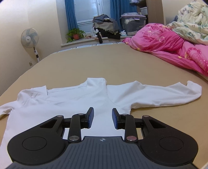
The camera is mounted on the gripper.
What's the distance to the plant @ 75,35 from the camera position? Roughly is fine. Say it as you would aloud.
One hundred ninety-two centimetres

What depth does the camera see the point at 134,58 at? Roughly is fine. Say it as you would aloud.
Seventy-one centimetres

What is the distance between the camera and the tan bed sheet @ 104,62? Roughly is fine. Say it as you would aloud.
Sixty-eight centimetres

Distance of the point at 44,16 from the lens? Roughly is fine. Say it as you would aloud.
One hundred thirty-two centimetres

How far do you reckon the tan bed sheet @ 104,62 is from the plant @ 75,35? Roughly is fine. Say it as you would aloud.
One hundred seventy-two centimetres

